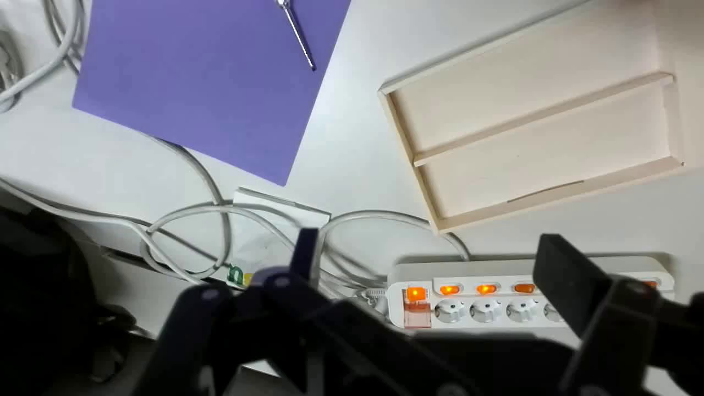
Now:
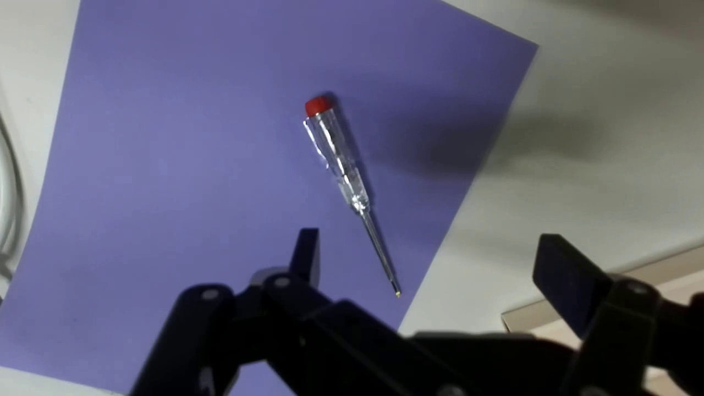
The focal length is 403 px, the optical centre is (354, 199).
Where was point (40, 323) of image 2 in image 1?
[97, 89]
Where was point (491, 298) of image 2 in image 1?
[372, 73]
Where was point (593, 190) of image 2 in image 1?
out of view
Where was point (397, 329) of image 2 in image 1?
[314, 95]
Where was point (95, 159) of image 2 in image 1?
out of view
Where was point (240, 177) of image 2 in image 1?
out of view
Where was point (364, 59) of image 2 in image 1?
out of view
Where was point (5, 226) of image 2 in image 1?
[68, 18]
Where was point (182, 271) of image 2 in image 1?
[176, 52]
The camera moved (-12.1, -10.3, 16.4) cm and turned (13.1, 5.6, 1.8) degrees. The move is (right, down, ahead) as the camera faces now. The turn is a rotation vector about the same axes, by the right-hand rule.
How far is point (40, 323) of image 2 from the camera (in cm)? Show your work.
In image 1: (97, 89)
Lens distortion: small
Without the rotation = (97, 89) rotated by (-13.1, -5.6, -1.8) degrees = (46, 188)
Shift in y = 188 - 323 = -135 px
Pixels from centre = 188 - 199 = -11 px
Depth = (focal length · move down - pixels from centre · move ahead) / shift = (403 · (-10.3) - (-11) · 16.4) / (-135) = (-4150.9 - (-180.4)) / (-135) = -3970.5 / (-135) = 29.4 cm
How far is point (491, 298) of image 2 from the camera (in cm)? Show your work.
In image 1: (372, 73)
Lens distortion: small
Without the rotation = (372, 73) rotated by (-13.1, -5.6, -1.8) degrees = (330, 169)
Shift in x = 330 - 491 = -161 px
Pixels from centre = 330 - 354 = -24 px
Depth = (focal length · move right - pixels from centre · move ahead) / shift = (403 · (-12.1) - (-24) · 16.4) / (-161) = (-4876.3 - (-393.6)) / (-161) = -4482.7 / (-161) = 27.8 cm
